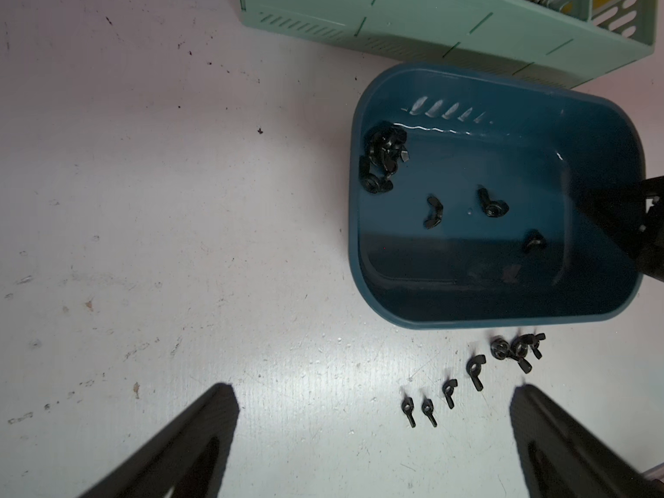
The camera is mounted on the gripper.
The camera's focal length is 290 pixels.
Measured against the claw, the mint-green file holder at pixel (450, 21) lies right.
Looking through the camera, the mint-green file holder at pixel (450, 21) is about 20 cm away.
In the gripper's frame, the mint-green file holder at pixel (450, 21) sits relative to its pointing line, up or down, at 12 cm up.
